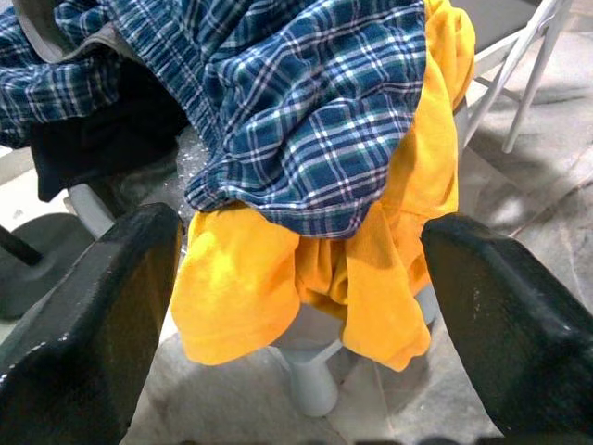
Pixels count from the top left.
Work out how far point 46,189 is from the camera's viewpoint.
About 287 mm.

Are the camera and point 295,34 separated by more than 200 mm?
no

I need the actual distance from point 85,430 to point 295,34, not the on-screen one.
About 156 mm apart.

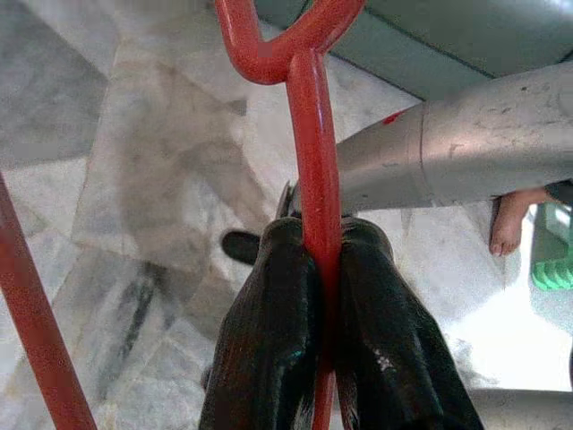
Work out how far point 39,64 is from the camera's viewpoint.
About 760 mm.

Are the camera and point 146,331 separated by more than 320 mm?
yes

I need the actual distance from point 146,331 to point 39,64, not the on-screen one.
About 596 mm apart.

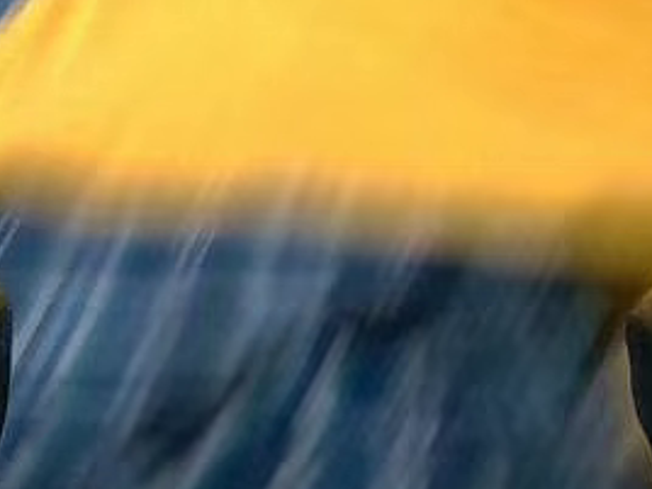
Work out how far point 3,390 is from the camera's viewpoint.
About 99 mm.

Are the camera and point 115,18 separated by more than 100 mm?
yes

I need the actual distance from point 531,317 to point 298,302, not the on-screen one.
About 40 mm apart.

